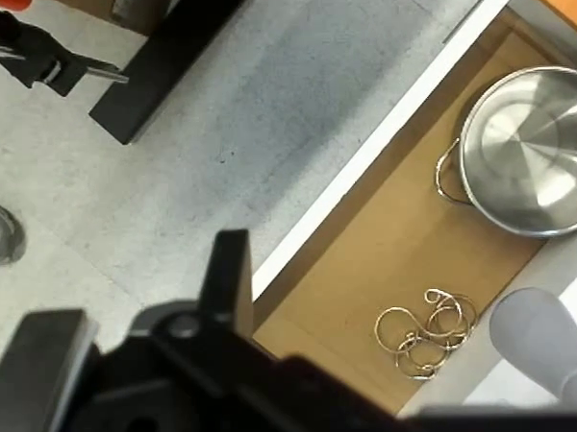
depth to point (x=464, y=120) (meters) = 0.531
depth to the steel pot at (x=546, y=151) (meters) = 0.516
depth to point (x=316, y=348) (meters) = 0.567
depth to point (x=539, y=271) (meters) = 0.523
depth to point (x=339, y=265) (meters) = 0.558
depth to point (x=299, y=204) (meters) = 1.045
